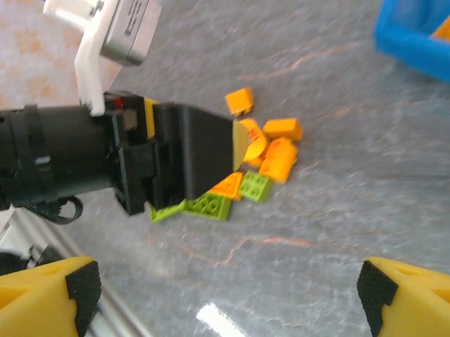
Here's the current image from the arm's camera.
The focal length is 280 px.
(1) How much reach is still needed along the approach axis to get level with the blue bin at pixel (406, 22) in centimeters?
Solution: 27.5cm
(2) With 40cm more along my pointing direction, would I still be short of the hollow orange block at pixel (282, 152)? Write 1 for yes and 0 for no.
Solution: 0
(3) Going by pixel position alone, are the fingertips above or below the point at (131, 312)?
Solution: above
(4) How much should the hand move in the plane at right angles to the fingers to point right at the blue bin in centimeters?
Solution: 19.9cm right, 8.4cm up
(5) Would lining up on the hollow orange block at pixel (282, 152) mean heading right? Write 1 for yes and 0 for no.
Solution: 1
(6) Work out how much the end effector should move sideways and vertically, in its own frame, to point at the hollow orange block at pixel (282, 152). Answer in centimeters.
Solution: 6.4cm right, 5.6cm down
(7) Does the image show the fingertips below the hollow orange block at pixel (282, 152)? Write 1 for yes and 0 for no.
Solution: 1
